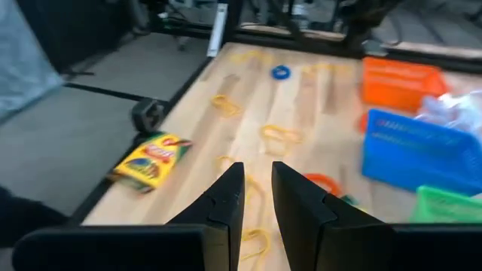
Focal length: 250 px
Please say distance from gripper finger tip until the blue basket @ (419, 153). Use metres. Approximately 0.417 m
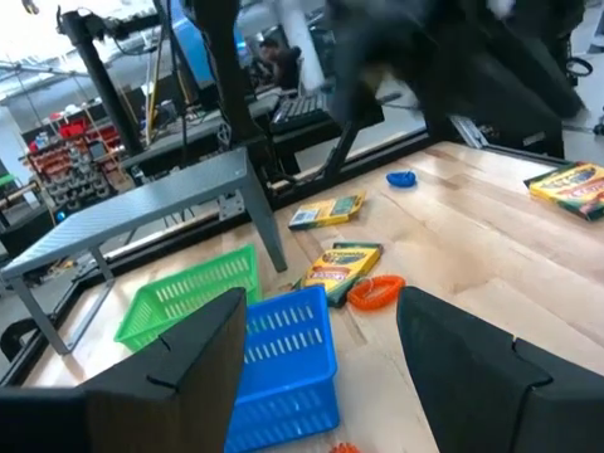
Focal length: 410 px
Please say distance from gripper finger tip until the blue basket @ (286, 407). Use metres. Approximately 0.184 m
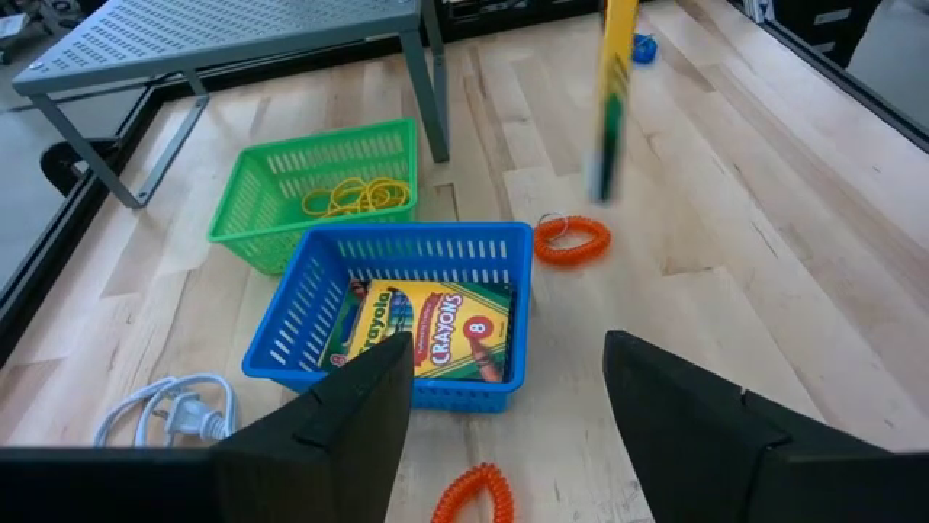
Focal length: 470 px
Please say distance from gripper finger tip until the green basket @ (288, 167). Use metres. Approximately 0.357 m
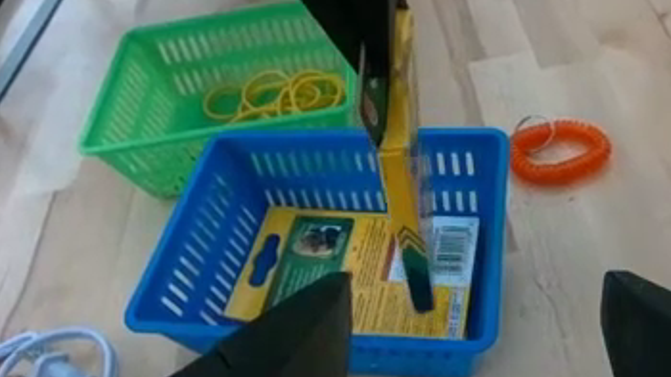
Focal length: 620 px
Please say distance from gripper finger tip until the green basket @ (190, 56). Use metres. Approximately 0.356 m
